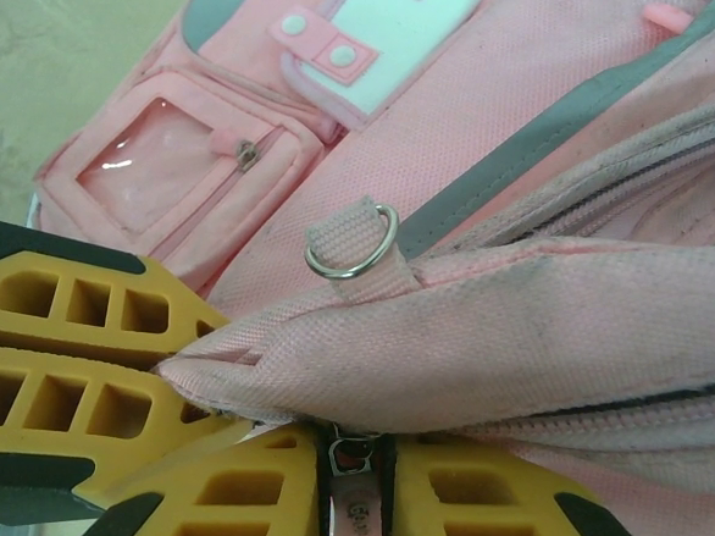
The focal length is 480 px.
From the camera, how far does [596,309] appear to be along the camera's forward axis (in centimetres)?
6.5

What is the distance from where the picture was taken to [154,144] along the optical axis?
0.266 meters

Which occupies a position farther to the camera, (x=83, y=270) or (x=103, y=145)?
(x=103, y=145)

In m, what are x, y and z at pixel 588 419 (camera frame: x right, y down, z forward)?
(0.038, 0.025, 0.078)

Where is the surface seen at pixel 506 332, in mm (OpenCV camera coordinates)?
(21, 9, 66)

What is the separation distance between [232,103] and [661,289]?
249 mm

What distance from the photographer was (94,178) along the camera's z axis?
0.864 feet

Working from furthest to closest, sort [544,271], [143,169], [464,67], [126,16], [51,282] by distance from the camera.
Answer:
1. [126,16]
2. [143,169]
3. [464,67]
4. [51,282]
5. [544,271]

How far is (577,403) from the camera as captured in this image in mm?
73

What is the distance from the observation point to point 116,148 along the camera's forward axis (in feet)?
0.882

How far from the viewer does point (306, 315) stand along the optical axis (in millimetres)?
74

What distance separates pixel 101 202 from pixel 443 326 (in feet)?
0.802

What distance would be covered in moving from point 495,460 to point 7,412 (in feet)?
0.318

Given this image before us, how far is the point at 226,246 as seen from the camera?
0.720 feet

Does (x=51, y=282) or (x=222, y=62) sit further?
(x=222, y=62)

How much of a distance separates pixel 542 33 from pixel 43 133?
390mm

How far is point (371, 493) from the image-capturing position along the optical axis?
0.268ft

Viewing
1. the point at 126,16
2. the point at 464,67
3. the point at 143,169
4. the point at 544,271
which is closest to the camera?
the point at 544,271

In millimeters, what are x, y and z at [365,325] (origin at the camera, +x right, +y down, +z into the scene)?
(1, 8, 69)

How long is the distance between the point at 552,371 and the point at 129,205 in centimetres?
24.0

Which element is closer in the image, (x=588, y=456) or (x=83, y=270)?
(x=588, y=456)

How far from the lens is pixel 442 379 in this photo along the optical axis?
0.225 ft
